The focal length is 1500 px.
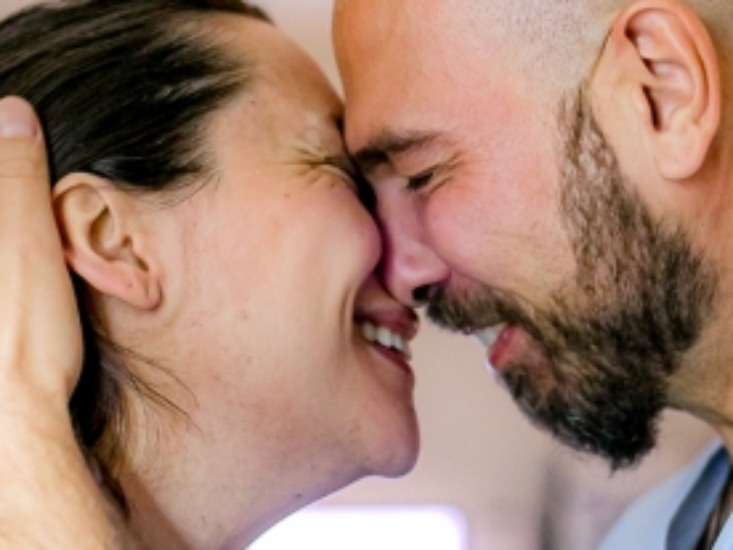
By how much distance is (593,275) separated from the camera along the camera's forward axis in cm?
121

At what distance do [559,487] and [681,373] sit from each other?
206cm

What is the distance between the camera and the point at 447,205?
1.25 meters

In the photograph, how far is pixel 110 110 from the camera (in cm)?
119

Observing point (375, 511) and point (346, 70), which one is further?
point (375, 511)

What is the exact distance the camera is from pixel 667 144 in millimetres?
1135

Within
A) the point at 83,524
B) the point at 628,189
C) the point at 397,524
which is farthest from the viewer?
the point at 397,524

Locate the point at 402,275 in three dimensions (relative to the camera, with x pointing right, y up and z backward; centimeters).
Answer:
(3, 0, -134)

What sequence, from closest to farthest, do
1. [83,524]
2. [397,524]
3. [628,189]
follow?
[83,524] < [628,189] < [397,524]

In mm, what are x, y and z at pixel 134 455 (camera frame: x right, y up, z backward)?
(-184, -143, -1185)

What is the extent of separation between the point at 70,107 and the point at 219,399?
0.26m

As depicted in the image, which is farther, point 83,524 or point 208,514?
point 208,514

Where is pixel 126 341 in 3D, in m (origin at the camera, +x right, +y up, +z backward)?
(-0.19, -0.05, -1.19)

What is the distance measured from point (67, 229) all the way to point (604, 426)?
489 millimetres

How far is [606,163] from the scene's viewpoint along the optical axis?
1.18 metres

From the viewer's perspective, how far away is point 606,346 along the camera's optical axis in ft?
4.08

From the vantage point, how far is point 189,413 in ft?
3.93

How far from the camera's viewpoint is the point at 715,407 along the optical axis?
1261 mm

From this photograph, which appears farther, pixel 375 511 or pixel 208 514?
pixel 375 511

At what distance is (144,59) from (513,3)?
30cm

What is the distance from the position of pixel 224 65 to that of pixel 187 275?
0.61 feet

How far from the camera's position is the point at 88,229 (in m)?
1.17

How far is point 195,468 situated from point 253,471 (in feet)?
0.16
